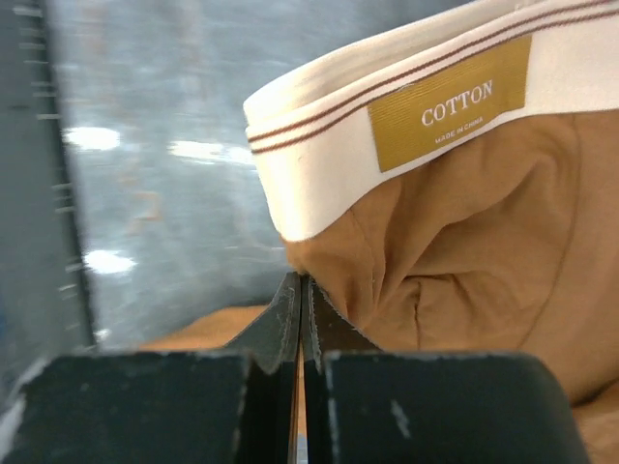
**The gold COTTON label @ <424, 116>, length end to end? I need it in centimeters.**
5.6 centimeters.

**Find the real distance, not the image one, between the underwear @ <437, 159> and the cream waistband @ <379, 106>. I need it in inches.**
It comes to 1.4 inches.

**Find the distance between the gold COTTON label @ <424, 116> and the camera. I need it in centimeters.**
Roughly 12.0 centimeters.

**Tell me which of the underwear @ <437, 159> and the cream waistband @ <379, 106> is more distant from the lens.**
Probably the underwear.

